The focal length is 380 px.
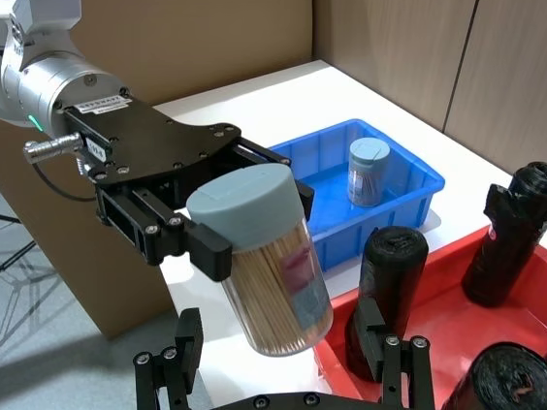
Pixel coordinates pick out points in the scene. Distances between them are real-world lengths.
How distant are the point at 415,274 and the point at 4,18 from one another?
327mm

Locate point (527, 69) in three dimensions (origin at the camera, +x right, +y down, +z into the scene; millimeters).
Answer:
(322, -173, 480)

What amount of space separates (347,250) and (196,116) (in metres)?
0.421

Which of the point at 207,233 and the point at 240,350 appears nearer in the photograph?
the point at 207,233

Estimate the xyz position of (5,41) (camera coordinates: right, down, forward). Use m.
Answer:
(-0.187, -0.115, 0.260)

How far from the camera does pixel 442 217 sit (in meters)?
0.503

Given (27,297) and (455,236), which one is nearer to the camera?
(455,236)

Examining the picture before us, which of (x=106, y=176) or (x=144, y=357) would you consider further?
(x=106, y=176)

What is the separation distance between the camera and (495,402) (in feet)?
0.616

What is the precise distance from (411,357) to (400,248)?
0.407 ft

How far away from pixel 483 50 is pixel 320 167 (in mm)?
276

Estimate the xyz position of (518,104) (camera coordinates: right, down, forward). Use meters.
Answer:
(0.328, -0.135, 0.507)

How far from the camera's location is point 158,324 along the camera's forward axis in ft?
3.592

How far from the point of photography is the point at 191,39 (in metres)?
0.731

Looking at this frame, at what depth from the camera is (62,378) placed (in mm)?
1019

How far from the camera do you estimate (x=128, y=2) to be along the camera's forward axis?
2.101ft

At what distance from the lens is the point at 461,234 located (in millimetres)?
479

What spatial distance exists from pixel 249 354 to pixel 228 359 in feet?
0.071

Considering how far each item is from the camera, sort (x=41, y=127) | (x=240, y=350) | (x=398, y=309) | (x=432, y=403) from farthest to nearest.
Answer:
(x=240, y=350)
(x=398, y=309)
(x=41, y=127)
(x=432, y=403)

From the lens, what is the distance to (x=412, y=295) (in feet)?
0.920

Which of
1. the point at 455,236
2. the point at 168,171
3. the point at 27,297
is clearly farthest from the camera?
the point at 27,297

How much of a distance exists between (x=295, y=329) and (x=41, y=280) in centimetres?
134.5

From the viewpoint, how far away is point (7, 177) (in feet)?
2.248
